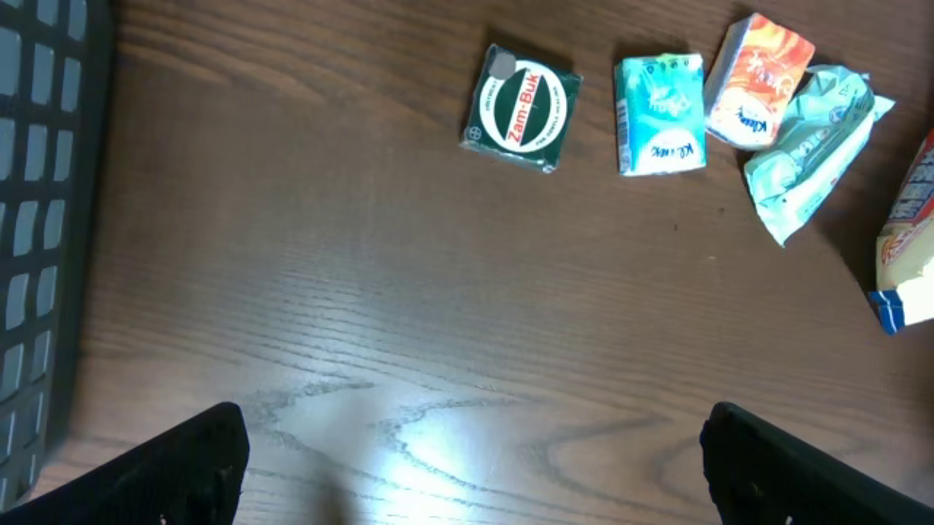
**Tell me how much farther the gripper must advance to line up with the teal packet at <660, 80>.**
9.9 inches

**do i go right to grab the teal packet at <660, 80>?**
yes

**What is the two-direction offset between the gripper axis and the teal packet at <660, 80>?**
right: 4.8 inches, up: 1.8 inches

